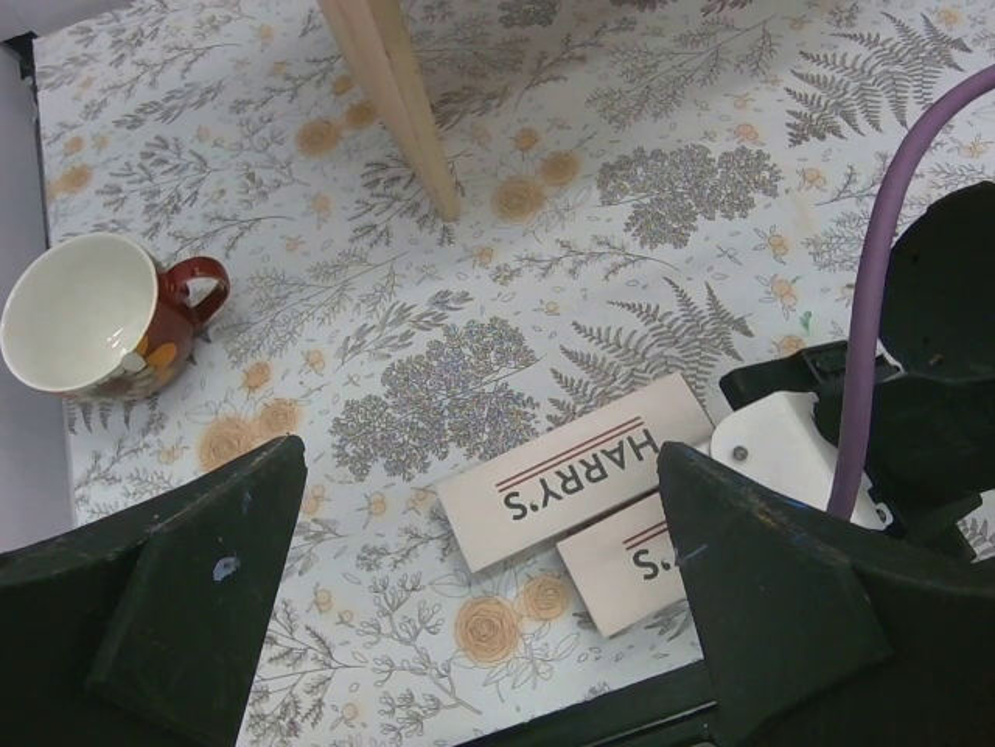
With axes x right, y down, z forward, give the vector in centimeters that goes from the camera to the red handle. (-19.0, -7.2, 39.6)
